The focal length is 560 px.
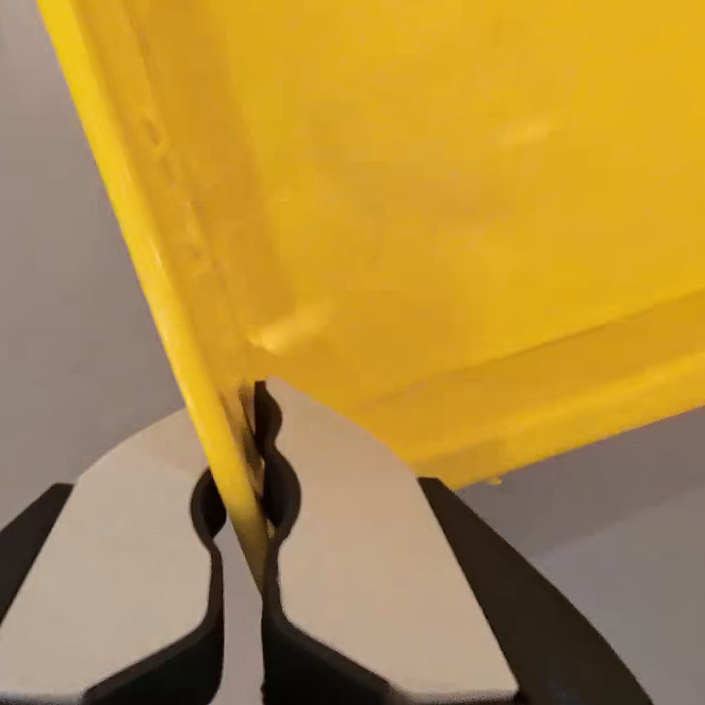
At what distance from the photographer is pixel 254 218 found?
0.626 feet

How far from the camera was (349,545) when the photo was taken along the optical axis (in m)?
0.080

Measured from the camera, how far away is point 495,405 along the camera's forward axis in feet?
0.578

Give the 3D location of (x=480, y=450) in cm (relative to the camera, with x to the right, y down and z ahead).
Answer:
(3.3, 2.9, 16.1)

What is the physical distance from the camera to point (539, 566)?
0.263 metres

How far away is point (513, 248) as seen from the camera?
8.39 inches

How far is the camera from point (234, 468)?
0.316 feet

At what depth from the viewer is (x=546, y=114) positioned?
213 mm

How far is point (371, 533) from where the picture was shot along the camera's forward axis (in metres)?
0.083

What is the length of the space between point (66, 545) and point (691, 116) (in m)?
0.236

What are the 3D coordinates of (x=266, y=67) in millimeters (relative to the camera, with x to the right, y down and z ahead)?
(-30, -88, 191)

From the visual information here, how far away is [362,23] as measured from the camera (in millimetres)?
198

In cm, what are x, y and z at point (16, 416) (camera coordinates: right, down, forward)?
(-21.4, 4.1, 31.9)
